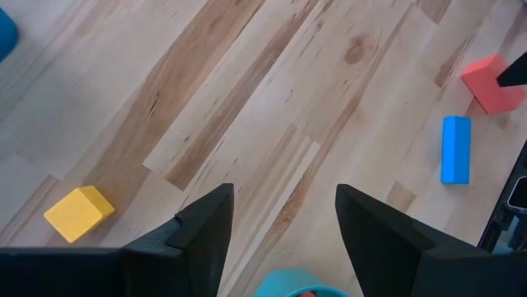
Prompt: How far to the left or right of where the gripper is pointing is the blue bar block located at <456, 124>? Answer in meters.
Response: Estimate: 0.204 m to the right.

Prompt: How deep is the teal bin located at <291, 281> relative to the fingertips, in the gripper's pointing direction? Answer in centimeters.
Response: About 7.0 cm, forward only.

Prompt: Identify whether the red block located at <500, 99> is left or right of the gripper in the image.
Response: Right, judging by the image.

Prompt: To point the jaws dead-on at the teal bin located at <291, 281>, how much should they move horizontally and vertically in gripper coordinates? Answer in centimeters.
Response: In the gripper frame, pointing the fingers straight at the teal bin located at <291, 281> calls for a shift of 1.1 cm to the right and 11.8 cm down.

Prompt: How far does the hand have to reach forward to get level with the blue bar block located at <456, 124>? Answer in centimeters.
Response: 19.4 cm forward.

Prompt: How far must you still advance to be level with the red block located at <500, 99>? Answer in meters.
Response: I'd say 0.208 m.

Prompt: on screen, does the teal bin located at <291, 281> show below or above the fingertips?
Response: The teal bin located at <291, 281> appears below the fingertips in the camera image.

